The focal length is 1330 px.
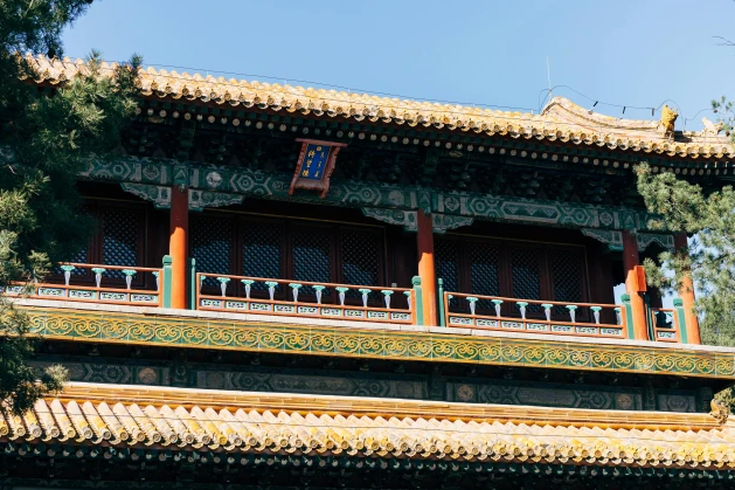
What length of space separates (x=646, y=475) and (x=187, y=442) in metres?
5.68

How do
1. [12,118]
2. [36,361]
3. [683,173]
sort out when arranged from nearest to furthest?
[12,118] < [36,361] < [683,173]

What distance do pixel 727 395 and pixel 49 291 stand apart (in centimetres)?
1085

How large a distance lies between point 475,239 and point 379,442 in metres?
5.25

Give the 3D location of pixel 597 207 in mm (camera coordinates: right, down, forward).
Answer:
(3323, -539, 19205)

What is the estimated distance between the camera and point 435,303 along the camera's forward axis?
1777 centimetres

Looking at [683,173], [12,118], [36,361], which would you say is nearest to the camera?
[12,118]

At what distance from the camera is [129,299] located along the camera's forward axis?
16.5 m

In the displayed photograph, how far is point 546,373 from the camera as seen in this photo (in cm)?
1779

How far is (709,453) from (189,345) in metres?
6.48

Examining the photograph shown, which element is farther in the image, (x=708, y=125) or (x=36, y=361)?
(x=708, y=125)

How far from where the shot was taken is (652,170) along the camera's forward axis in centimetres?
1858

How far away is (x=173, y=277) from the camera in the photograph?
1671 centimetres

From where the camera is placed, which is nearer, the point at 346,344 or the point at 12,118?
the point at 12,118

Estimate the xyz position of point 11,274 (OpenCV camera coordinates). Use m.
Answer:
(-2.97, 0.24, 11.00)

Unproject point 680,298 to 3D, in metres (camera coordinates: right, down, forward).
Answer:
(4.42, 0.76, 18.76)

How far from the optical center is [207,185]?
17408 mm

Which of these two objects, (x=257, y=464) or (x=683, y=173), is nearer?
(x=257, y=464)

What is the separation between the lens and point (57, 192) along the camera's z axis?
12.1 meters

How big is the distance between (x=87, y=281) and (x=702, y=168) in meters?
8.64

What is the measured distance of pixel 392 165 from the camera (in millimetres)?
18138

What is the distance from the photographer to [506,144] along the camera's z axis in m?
17.8

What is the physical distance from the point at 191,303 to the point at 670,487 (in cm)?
657
